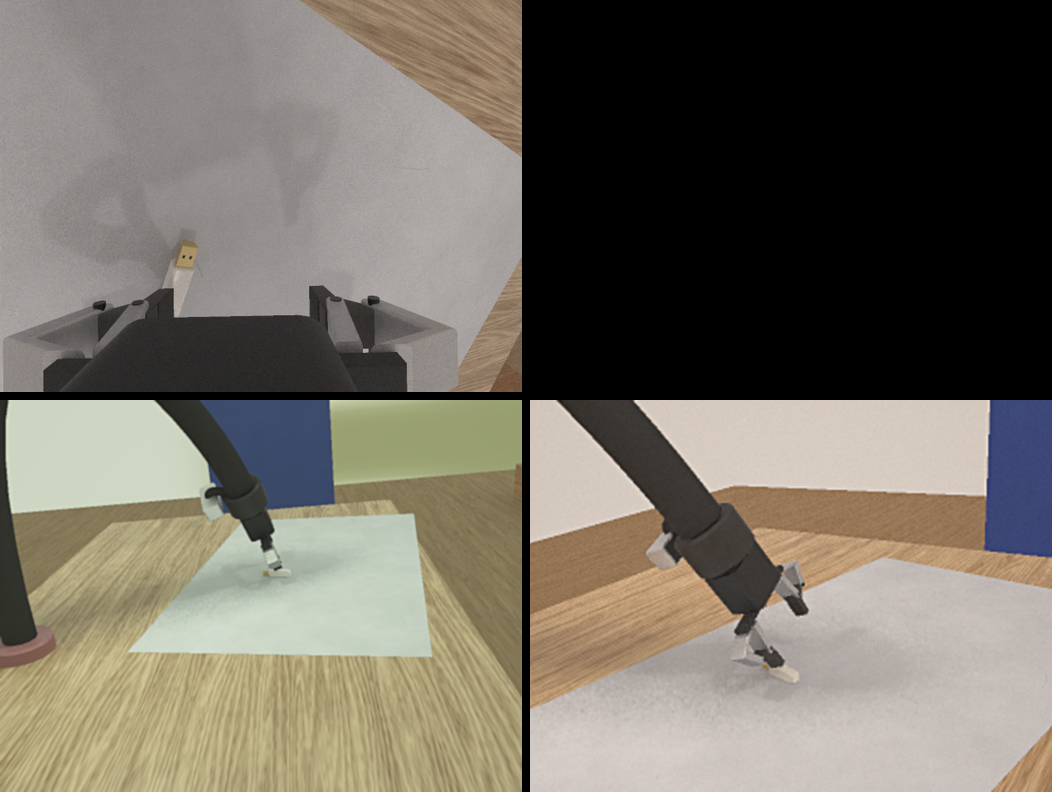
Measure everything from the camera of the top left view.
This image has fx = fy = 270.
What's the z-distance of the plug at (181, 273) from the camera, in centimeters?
Roughly 13.4 centimeters.
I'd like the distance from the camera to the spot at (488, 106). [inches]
Estimated at 7.9 inches.
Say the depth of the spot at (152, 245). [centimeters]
Depth: 13.6 centimeters.
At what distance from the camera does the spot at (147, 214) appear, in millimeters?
I'd estimate 130 millimeters.
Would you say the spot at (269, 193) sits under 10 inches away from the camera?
yep
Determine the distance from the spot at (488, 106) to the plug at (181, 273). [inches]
Around 9.7 inches, point to point.
